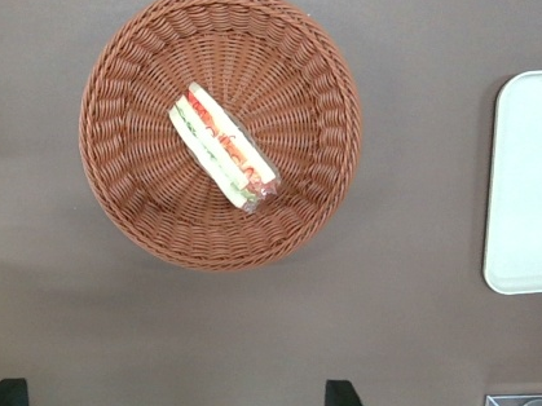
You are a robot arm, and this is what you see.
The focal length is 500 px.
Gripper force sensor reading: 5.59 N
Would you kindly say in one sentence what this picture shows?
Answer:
The picture shows a wrapped sandwich in a round woven basket on a grey surface, with part of a white tray to the right, seen from above.
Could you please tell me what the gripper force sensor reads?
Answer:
It reads 5.59 N.
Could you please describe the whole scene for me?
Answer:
A round, reddish-brown woven basket sits on a plain grey surface, holding a wrapped sandwich with white bread and red and green filling. Part of a white tray with rounded corners is visible at the right edge. Two dark gripper tips show along the bottom edge, and a small part of a pale object appears in the bottom right corner.
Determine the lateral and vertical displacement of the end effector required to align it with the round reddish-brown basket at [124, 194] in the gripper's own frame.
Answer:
Left: 9.0 cm / up: 2.1 cm
